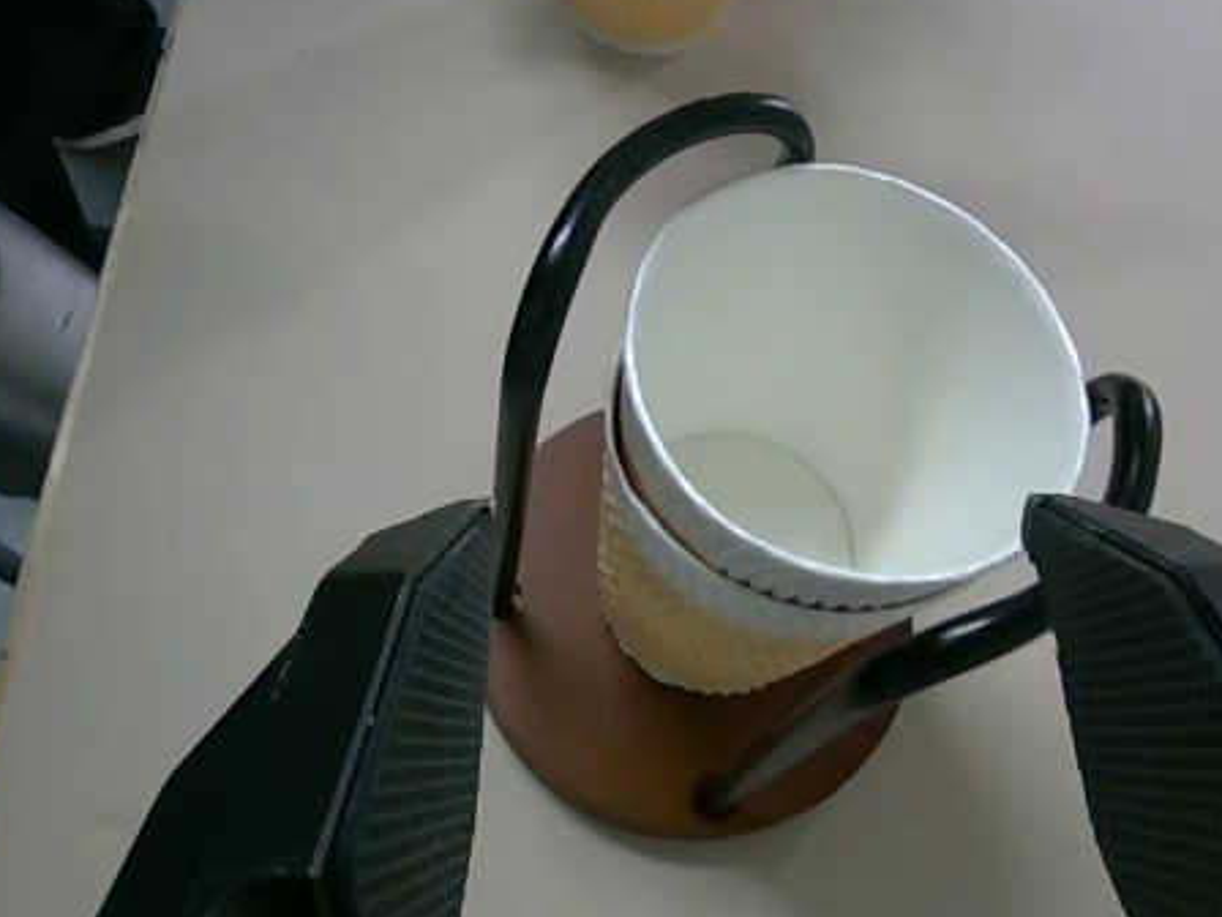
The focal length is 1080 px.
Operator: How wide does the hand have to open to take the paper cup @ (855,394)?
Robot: About 71 millimetres across.
